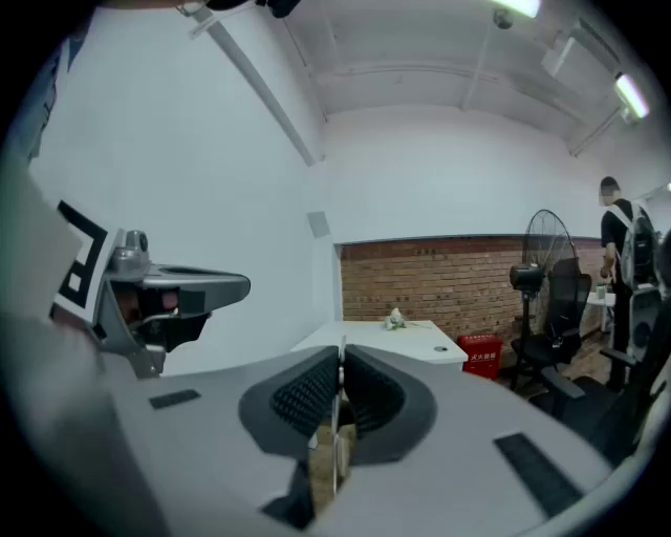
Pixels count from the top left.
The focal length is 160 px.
Query: Are the camera and the spot at pixel [310, 133] separated by more than 20 inches? Yes or no?
Result: Yes
Query: Are the camera and the spot at pixel [449, 145] separated by more than 27 inches? Yes or no?
Result: Yes
Query: Are the camera and the spot at pixel [288, 359] separated by more than 6 inches? Yes or no?
Result: No
Query: Are the camera and the spot at pixel [287, 125] separated by more than 20 inches? Yes or no?
Result: Yes
Query: Are the camera and the spot at pixel [379, 320] separated by more than 100 inches? Yes or no?
Result: No
Query: Are the camera and the spot at pixel [300, 308] separated by more than 60 inches? Yes or no?
Result: No
Query: Find the distance between the spot at pixel [307, 200] and the camera. Measure in inches. Round it.
Result: 49
Query: how far apart the spot at pixel [300, 308] and the spot at pixel [307, 200]
Measure in inches. Round it.
Result: 34
